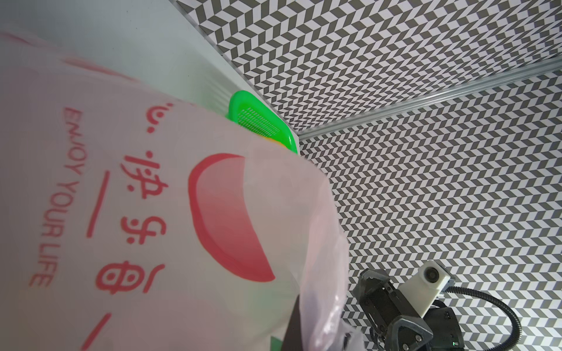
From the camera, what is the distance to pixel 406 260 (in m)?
0.744

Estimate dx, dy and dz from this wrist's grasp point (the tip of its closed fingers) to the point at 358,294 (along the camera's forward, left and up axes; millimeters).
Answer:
(252, -98, -116)

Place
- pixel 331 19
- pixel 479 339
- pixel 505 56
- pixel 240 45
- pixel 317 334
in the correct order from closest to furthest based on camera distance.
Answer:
pixel 317 334 → pixel 331 19 → pixel 240 45 → pixel 505 56 → pixel 479 339

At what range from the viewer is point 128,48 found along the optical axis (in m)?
0.279

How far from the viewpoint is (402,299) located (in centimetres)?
31.5

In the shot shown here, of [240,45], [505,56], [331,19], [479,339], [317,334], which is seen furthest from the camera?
[479,339]

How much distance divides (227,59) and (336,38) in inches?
11.12

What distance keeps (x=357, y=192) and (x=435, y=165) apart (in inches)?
11.77

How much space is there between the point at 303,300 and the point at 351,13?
1.814ft

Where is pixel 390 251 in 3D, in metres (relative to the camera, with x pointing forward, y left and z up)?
(0.766, -0.338, -0.214)

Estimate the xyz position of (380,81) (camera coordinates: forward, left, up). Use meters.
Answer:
(0.649, -0.260, 0.342)

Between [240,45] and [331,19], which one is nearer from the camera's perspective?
[331,19]

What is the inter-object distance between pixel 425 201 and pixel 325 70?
22.00 inches

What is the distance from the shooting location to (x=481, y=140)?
699 millimetres

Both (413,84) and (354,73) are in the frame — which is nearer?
(354,73)

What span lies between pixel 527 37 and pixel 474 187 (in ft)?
1.354

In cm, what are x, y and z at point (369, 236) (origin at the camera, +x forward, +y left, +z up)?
(79.6, -27.1, -16.5)

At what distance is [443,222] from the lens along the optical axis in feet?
2.340

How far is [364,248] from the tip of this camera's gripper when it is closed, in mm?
765

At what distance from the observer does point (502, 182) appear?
2.187 ft

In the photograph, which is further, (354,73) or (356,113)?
(356,113)

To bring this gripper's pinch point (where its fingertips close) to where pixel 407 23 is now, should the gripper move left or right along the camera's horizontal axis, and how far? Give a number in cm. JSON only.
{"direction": "right", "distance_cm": 24.8}

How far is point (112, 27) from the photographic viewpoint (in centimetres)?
26.5

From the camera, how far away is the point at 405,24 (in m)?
0.470

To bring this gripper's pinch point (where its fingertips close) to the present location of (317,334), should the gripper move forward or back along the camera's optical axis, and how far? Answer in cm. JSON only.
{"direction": "back", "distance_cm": 2.7}

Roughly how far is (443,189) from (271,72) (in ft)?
2.284

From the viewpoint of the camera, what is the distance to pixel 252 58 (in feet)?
1.692
